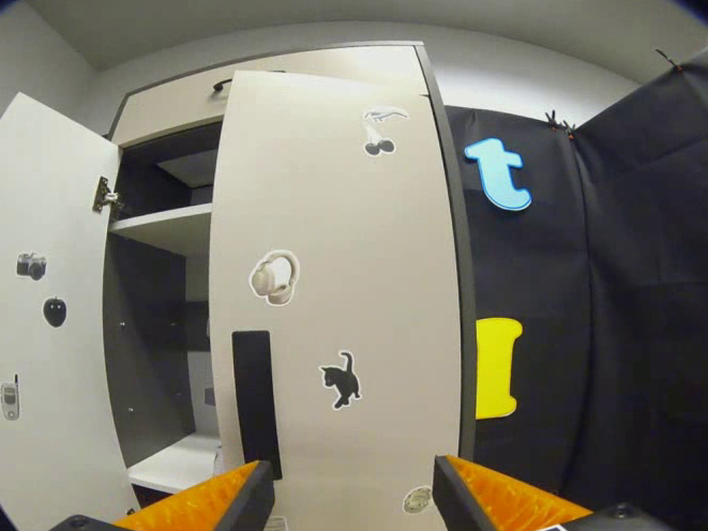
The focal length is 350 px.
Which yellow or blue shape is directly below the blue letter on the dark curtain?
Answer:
A yellow letter-like shape
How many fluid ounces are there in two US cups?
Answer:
Two US cups equal 16 US fluid ounces.
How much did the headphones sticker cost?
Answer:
The photo can't show that.
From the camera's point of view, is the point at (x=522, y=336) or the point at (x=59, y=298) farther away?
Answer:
The point at (x=522, y=336).
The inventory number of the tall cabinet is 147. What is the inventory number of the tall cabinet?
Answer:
147
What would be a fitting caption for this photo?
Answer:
Open cabinet decorated with stickers
